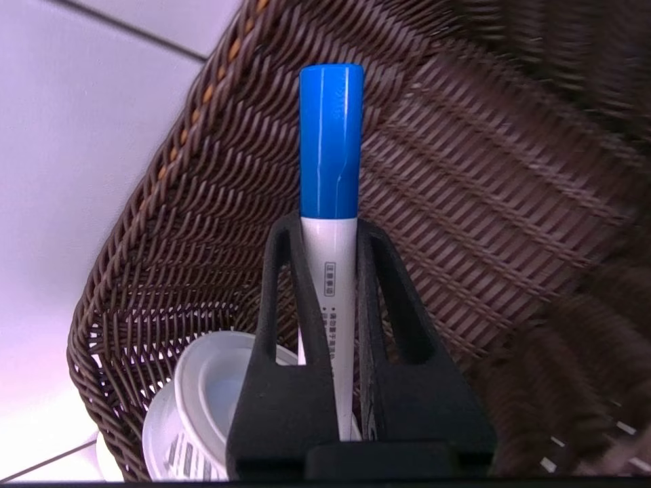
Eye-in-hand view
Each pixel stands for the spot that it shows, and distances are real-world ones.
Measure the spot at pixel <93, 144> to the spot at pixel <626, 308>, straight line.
213 mm.
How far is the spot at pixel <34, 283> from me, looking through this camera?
209 mm.
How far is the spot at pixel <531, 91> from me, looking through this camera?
208 mm.
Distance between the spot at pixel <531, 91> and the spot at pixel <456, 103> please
34 mm.
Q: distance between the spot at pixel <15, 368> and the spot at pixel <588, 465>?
293 mm.
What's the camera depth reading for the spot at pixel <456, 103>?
226 mm.
